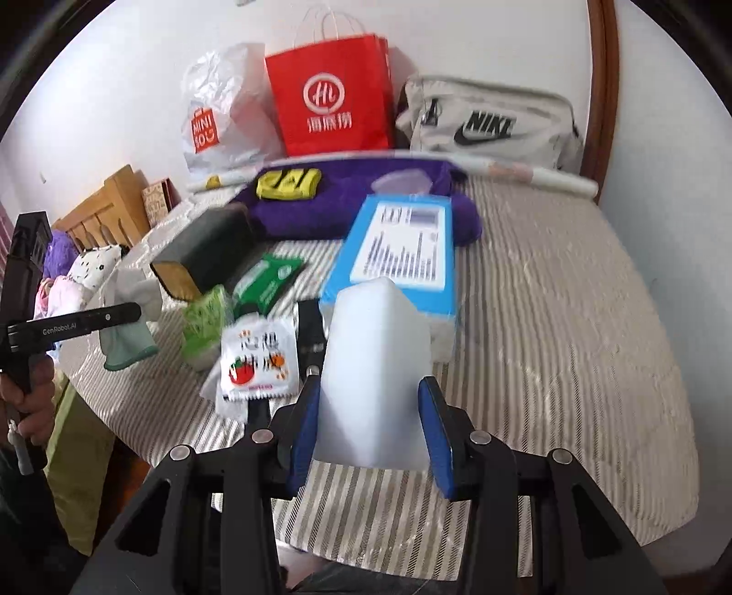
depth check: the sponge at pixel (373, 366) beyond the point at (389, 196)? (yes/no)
no
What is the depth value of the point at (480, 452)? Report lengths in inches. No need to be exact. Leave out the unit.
3
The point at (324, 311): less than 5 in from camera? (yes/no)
no
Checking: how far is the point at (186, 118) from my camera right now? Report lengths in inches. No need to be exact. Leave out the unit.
17
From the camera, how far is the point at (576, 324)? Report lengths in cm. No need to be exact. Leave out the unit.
22
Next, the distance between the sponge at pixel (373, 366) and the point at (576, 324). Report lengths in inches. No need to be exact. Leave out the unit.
9
